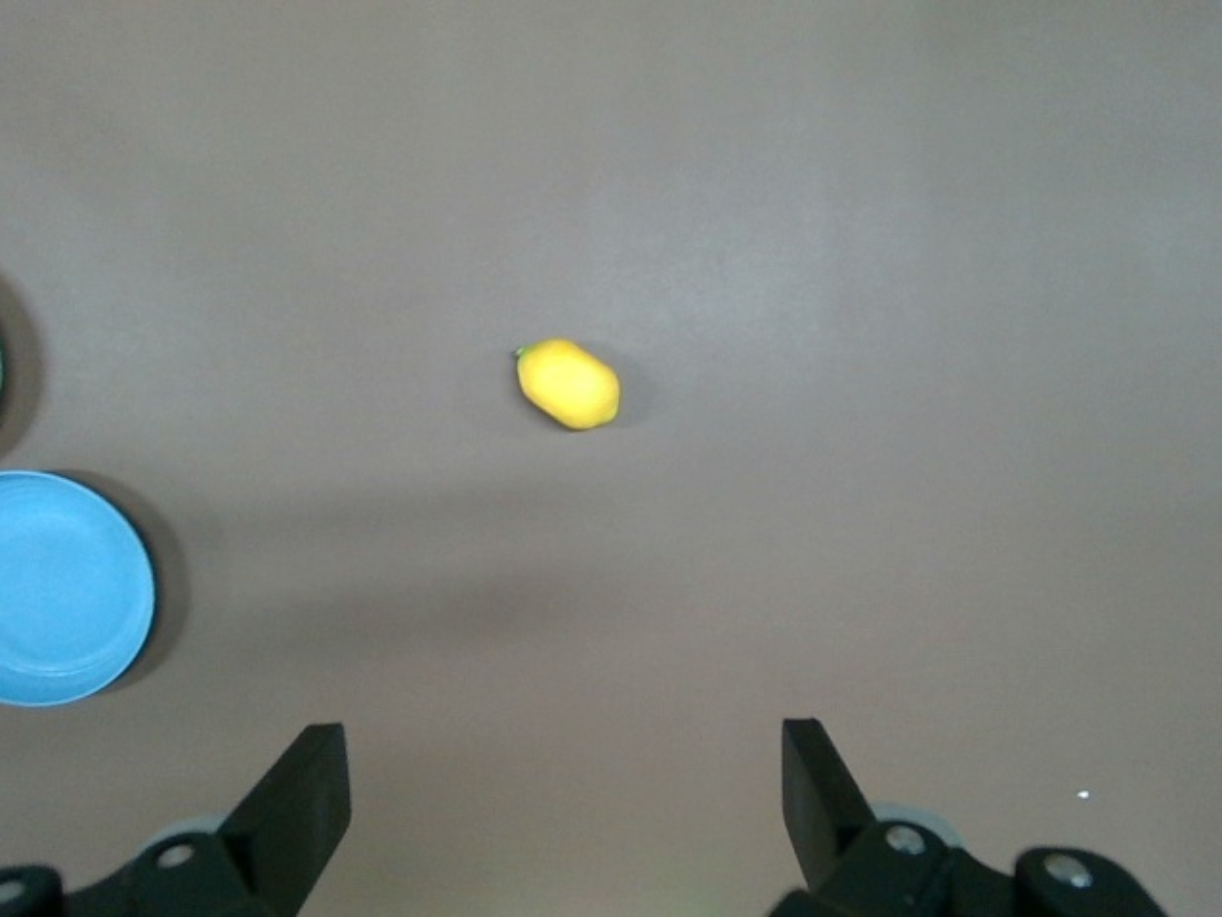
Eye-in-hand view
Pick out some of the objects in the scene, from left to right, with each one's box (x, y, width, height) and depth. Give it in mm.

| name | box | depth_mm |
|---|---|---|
| blue plate | [0, 472, 155, 235] | 614 |
| yellow lemon | [517, 338, 104, 92] | 560 |

